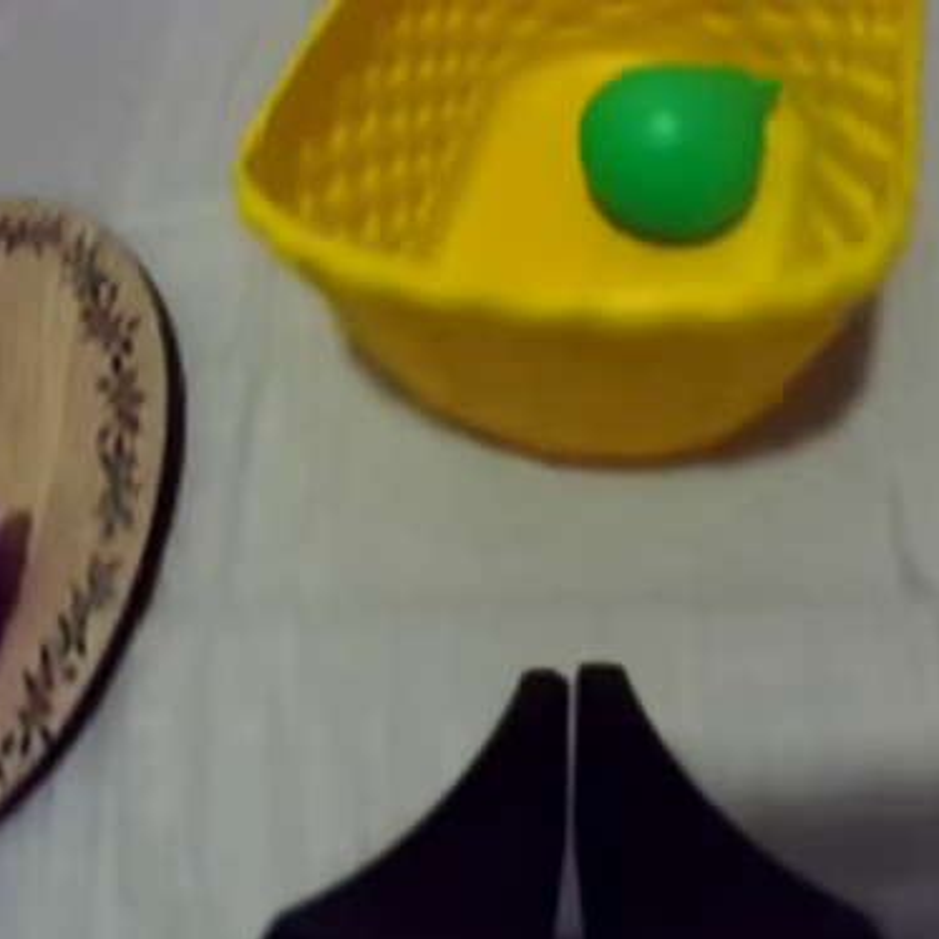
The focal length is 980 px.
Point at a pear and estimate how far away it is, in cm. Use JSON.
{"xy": [673, 119], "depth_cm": 32.0}
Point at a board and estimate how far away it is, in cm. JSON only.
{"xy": [13, 399], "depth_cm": 34.2}
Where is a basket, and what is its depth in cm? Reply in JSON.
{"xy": [585, 341], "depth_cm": 22.9}
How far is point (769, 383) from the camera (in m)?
0.273
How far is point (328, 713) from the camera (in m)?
0.288
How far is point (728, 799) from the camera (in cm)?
27.2
